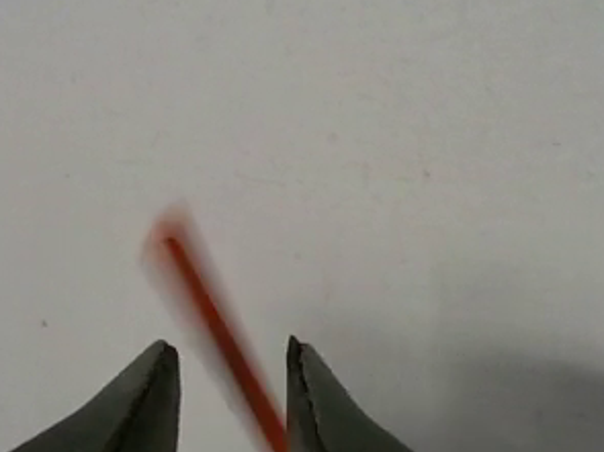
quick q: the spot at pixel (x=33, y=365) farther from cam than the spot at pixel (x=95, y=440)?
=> yes
